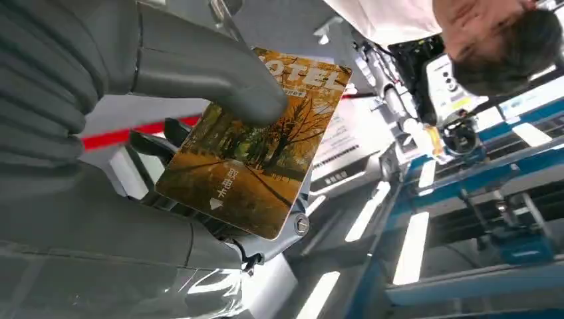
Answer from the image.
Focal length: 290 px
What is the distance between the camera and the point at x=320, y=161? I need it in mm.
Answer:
8657 mm
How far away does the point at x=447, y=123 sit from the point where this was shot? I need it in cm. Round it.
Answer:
182 cm
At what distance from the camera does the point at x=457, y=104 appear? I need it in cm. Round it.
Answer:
173 cm
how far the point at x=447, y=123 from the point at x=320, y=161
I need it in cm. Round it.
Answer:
684 cm
